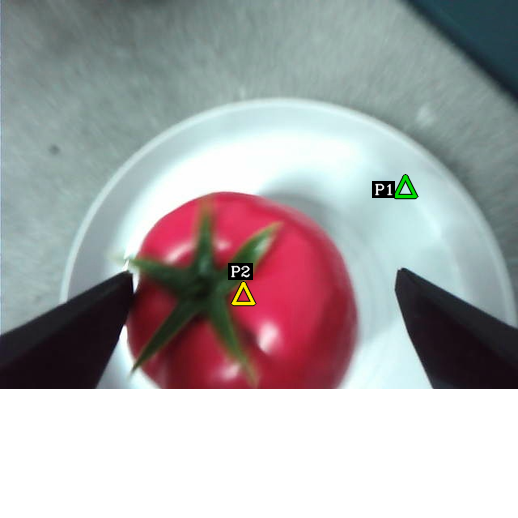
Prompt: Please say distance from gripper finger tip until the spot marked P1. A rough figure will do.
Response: approx 8 cm

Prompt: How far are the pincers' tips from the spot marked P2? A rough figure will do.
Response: Close to 2 cm.

